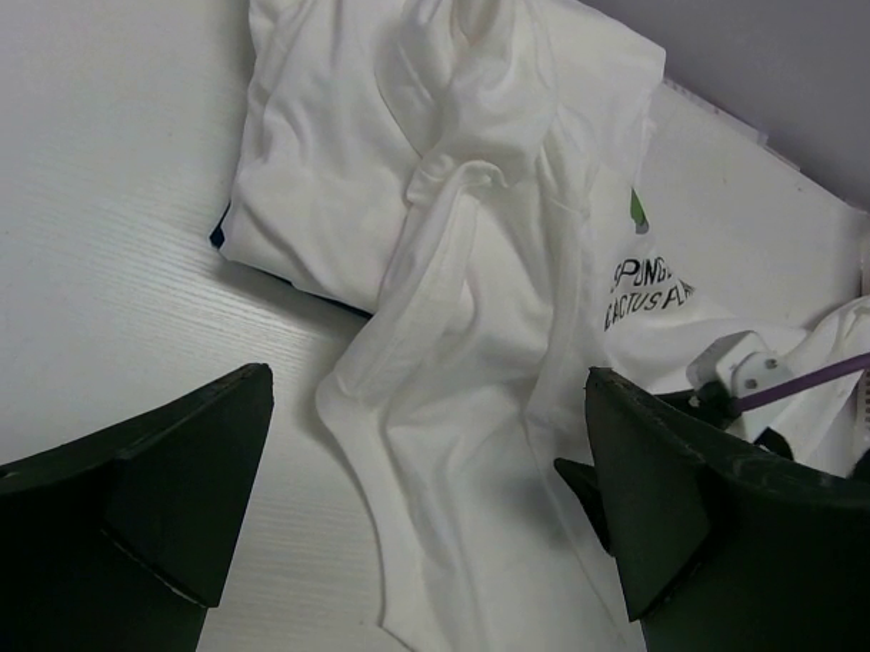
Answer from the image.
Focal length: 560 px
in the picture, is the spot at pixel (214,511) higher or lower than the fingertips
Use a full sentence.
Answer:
The spot at pixel (214,511) is lower in the picture.
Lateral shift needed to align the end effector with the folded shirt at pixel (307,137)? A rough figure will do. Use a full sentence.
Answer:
Centering the tool tip on the folded shirt at pixel (307,137) calls for a sideways translation of 0.07 metres left.
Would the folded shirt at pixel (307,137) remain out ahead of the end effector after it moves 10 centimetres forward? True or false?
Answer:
true
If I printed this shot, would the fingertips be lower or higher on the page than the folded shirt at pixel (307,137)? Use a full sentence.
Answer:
In the shot, the fingertips appear lower than the folded shirt at pixel (307,137).
